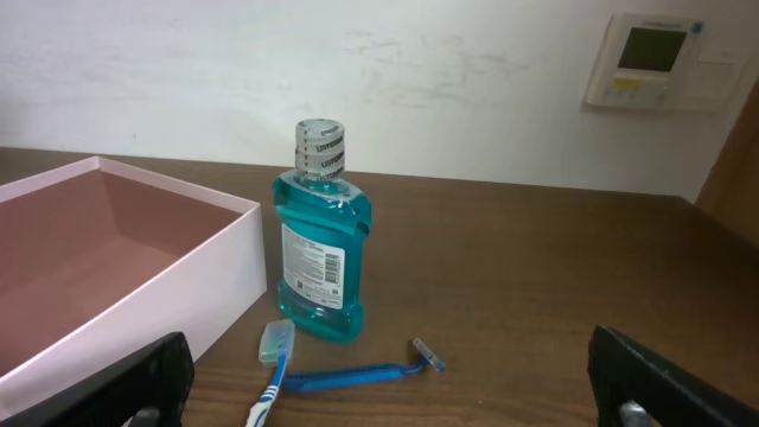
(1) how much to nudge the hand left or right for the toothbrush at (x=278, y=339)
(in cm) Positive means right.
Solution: -7.8
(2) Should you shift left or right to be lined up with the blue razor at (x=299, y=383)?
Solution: left
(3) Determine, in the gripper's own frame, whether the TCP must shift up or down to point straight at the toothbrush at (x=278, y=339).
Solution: down
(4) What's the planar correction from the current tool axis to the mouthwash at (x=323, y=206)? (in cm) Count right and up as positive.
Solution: -3.6, -3.1
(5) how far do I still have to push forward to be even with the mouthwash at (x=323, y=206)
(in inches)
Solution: 6.3
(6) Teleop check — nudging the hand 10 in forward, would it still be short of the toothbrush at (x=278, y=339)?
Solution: No.
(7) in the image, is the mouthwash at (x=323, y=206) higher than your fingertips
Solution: Yes.
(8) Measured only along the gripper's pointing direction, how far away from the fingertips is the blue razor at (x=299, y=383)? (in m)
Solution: 0.123
